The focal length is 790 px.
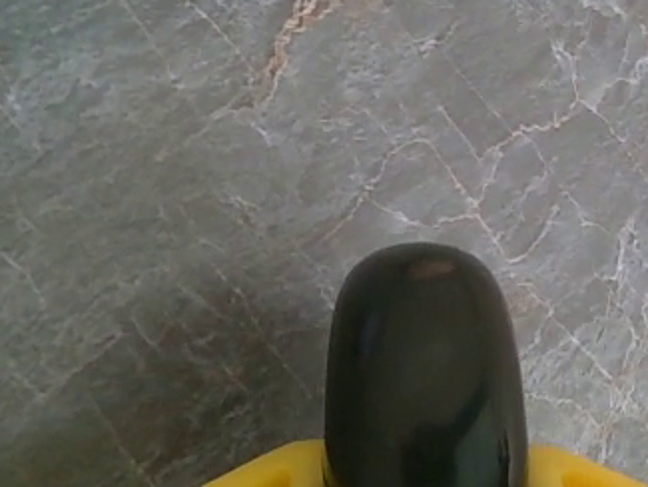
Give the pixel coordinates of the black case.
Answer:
(423, 420)

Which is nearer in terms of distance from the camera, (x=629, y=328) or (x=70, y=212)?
(x=70, y=212)

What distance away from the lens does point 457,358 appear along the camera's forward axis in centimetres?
7.4

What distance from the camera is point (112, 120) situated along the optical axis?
0.11 metres

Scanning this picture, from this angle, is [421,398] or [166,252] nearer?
[421,398]

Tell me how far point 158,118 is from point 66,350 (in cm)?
3.4

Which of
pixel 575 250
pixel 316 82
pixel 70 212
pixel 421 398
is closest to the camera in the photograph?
pixel 421 398

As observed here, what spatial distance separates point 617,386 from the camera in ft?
0.52

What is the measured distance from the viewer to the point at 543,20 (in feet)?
0.52

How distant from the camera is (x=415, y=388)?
0.236 ft

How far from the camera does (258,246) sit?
12.1cm

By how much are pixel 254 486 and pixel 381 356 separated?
0.76 inches

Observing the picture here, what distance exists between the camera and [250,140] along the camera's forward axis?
0.399 feet

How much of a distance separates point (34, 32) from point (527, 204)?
9.2 cm

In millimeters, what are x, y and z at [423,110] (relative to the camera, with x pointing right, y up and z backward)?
(18, 24, -139)

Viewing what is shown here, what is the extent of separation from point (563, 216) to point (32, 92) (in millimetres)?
101

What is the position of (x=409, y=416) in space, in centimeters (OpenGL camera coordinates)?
(0.8, -1.5, -7.1)

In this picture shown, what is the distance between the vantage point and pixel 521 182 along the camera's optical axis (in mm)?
151
